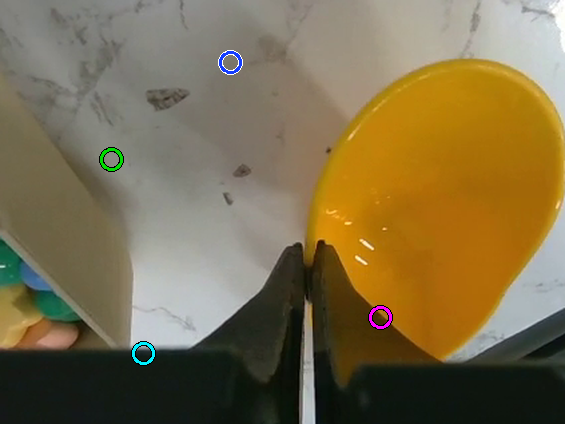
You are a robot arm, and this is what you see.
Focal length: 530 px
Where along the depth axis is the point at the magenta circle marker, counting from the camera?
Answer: 9.2 cm
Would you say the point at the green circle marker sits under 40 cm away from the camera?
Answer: yes
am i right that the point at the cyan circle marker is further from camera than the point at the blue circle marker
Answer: no
